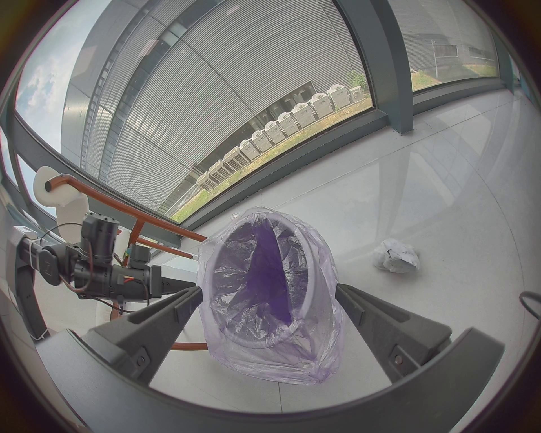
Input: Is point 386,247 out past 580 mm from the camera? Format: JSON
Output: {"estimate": false}
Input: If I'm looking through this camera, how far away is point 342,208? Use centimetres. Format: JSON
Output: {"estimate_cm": 42.7}
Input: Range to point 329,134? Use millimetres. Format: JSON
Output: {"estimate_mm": 524}
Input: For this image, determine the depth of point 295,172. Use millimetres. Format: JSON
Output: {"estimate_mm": 611}
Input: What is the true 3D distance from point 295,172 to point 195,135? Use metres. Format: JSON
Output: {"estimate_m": 0.449}
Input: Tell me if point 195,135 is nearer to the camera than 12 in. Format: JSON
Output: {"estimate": false}
